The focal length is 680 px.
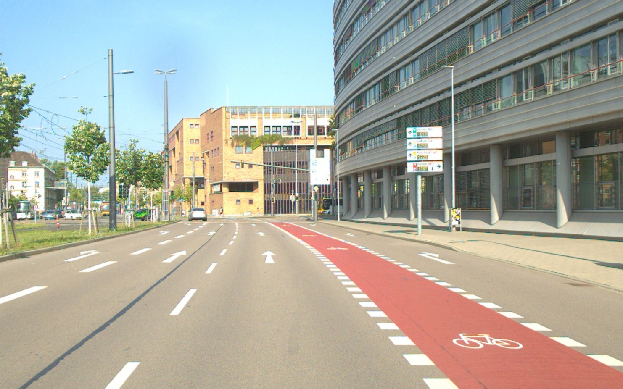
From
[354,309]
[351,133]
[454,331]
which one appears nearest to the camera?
[454,331]

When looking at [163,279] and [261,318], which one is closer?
[261,318]

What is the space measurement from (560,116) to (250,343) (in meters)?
23.8

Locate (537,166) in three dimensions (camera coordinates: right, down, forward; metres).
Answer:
(10.65, -1.25, 32.46)

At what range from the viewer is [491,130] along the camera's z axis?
111 feet

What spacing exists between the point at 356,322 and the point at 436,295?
3233mm

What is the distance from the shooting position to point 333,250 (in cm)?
2301

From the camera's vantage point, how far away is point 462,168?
40.1m

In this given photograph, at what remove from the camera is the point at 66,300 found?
10697 millimetres

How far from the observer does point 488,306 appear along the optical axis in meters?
10.6

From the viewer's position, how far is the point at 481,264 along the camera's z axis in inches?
722

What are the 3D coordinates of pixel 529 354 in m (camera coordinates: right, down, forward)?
(2.28, 1.60, 7.17)

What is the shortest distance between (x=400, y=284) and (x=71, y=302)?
6.25m

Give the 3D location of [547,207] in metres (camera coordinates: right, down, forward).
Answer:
(10.81, 0.57, 31.56)

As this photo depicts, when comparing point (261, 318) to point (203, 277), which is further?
point (203, 277)

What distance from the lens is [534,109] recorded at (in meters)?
30.2

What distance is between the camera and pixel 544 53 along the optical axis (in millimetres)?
29374

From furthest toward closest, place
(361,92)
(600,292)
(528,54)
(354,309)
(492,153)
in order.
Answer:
(361,92), (492,153), (528,54), (600,292), (354,309)

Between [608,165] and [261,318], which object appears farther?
[608,165]

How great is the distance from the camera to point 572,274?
15633 millimetres

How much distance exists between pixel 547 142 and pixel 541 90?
10.5ft

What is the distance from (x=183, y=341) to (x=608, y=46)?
2289cm

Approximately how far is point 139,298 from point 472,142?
2787cm
